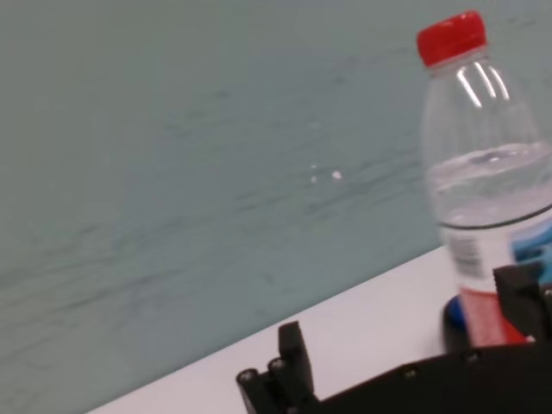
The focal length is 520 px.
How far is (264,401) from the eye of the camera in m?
0.15

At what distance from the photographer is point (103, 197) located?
1.572ft

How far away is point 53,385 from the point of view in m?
0.48

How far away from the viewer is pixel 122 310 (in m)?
0.50

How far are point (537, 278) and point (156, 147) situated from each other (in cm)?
35.1

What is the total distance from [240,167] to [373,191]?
0.15 meters

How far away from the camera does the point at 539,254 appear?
9.95 inches

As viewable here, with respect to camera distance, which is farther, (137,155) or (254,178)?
(254,178)

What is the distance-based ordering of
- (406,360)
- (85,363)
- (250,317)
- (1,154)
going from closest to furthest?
(406,360) < (1,154) < (85,363) < (250,317)

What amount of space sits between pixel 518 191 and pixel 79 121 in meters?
0.37

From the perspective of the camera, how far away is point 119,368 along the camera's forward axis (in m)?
0.50

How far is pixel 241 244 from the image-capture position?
1.726ft

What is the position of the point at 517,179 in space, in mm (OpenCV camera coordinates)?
(112, -18, 248)

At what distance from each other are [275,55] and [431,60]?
0.28 meters

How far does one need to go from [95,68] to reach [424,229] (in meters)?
0.38

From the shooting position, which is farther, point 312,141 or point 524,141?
point 312,141

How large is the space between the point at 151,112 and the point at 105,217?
0.349 feet

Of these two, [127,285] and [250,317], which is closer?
[127,285]

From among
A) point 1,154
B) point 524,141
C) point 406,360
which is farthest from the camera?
point 1,154

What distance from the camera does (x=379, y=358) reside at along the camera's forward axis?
417 mm

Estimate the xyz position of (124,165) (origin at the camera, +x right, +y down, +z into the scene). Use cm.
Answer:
(-14.6, -4.8, 48.2)

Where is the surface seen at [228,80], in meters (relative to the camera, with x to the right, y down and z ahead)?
(-0.052, -0.132, 0.505)

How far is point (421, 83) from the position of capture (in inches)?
22.54
